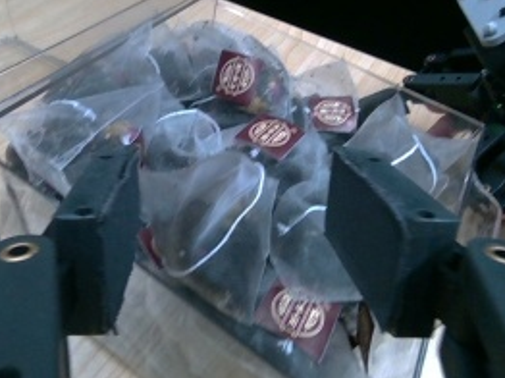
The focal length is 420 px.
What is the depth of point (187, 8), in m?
0.201
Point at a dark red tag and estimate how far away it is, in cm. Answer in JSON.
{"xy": [299, 319], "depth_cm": 11.6}
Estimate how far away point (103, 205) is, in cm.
7.6
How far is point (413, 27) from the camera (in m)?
0.605
